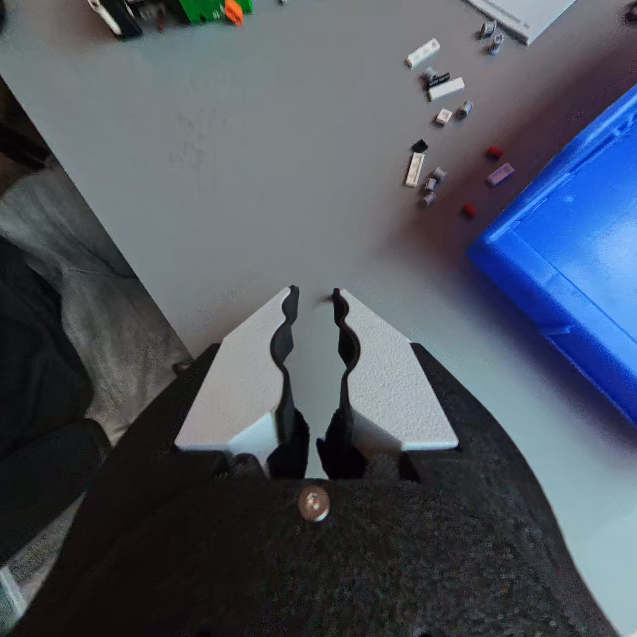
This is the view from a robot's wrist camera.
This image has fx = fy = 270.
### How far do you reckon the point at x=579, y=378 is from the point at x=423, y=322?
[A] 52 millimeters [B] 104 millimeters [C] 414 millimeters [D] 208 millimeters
B

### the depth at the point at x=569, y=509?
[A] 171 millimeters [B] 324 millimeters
A

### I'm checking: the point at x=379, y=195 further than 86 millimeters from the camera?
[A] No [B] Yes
B

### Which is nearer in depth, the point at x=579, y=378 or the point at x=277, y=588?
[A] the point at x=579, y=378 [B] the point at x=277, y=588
B

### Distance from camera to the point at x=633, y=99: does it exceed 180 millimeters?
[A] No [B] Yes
A

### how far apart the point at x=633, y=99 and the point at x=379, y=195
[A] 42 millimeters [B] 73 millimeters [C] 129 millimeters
C

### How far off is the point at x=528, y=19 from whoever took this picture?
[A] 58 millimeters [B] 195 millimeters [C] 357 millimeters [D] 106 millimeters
B

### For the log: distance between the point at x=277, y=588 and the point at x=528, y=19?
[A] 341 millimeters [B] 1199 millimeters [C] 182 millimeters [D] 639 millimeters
A

